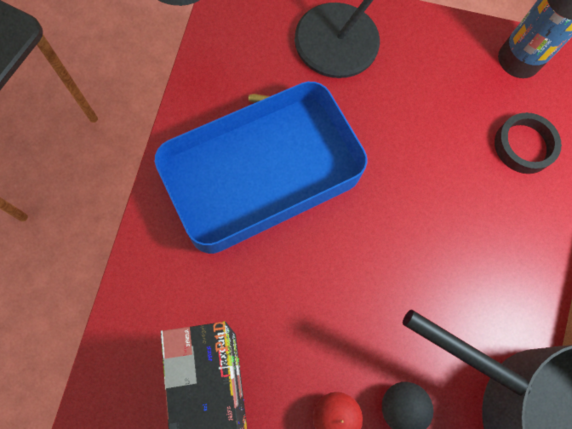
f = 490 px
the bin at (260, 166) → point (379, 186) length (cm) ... 18.9
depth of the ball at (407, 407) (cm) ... 62.5
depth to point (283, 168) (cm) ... 77.7
